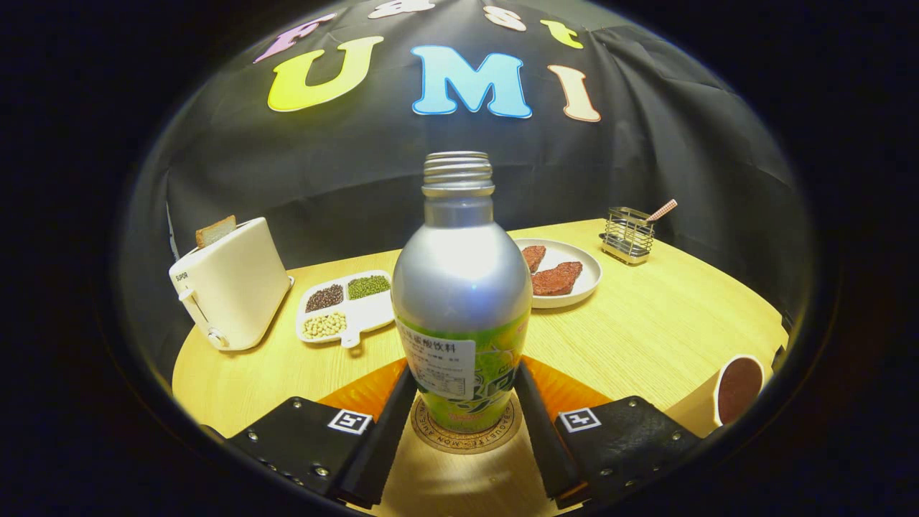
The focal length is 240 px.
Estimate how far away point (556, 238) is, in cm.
52.6
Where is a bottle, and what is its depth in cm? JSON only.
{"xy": [461, 275], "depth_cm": 8.0}
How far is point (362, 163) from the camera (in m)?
0.436
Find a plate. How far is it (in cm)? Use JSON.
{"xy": [563, 252], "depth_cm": 40.7}
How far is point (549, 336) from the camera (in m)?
0.239
